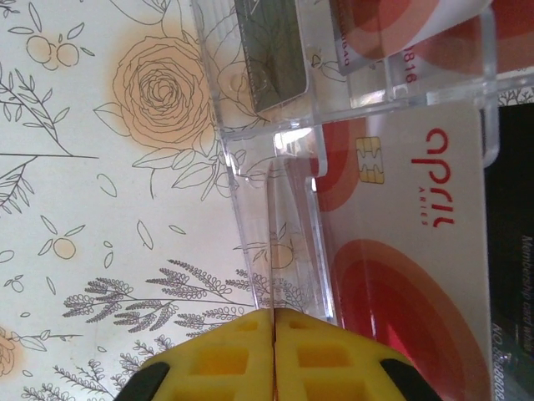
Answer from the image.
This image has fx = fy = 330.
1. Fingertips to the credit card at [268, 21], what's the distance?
~9.8cm
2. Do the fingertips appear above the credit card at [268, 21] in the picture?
no
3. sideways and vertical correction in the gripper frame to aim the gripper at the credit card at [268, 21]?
left 0.1cm and up 8.0cm
